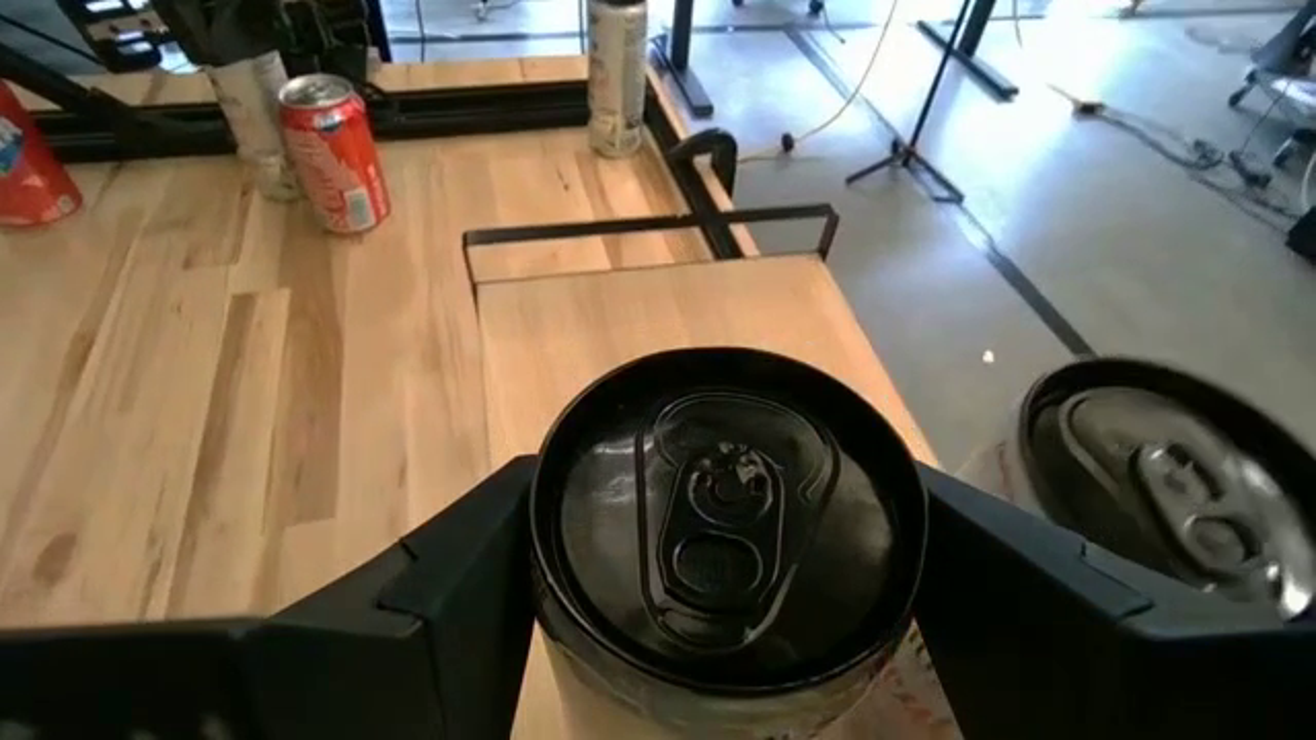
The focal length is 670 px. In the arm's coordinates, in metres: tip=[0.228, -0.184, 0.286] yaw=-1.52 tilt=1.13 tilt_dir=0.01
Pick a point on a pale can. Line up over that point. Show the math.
Pale can: at (724, 539)
Spot straight below the gripper: (735, 483)
Gap right in the picture ≈ -0.005 m
Gap up in the picture ≈ -0.017 m
Picture right, in the arm's axes = (cos(yaw), sin(yaw)) = (cos(-1.52), sin(-1.52)) = (0.051, -0.999)
Picture up, in the arm's axes = (-sin(yaw), cos(yaw)) = (0.999, 0.051)
Move = gap right × picture right + gap up × picture up = -0.005 × (0.051, -0.999) + (-0.017) × (0.999, 0.051) = (-0.017, 0.004) m
Goal = tip + move = (0.228, -0.184) + (-0.017, 0.004) = (0.211, -0.180) m
Distance to move = √((-0.017)² + 0.004²) = 0.017 m
Lined up already (within 0.02 m)? 0.017 < 0.02, so yes
